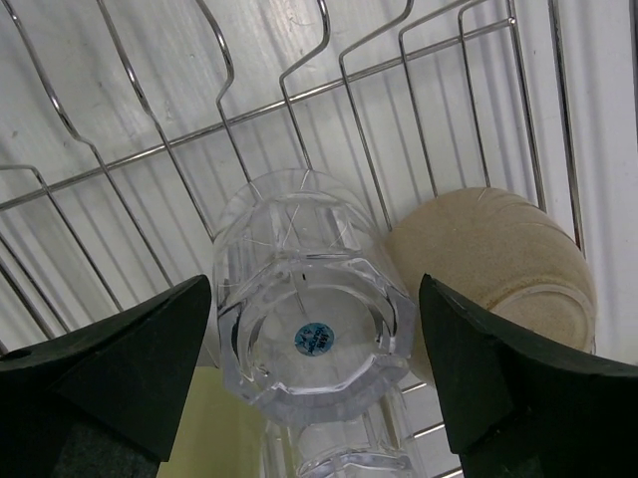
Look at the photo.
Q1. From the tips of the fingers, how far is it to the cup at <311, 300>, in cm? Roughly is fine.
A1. 3 centimeters.

